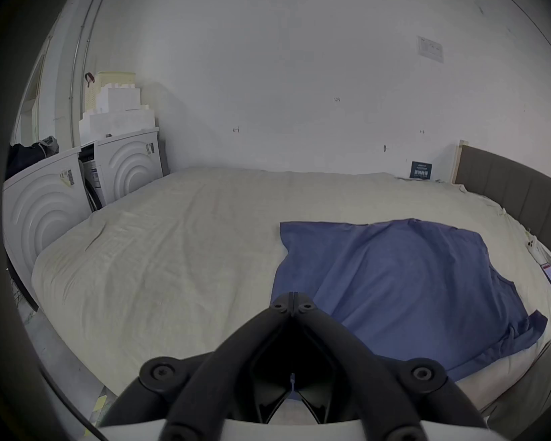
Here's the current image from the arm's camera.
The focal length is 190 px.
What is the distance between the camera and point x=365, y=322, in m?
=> 0.26 m
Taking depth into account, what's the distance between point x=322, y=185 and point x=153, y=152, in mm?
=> 1175 mm
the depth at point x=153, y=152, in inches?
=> 45 in
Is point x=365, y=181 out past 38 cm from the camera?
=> yep
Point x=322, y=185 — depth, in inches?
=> 34 in
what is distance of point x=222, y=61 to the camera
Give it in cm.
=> 94 cm
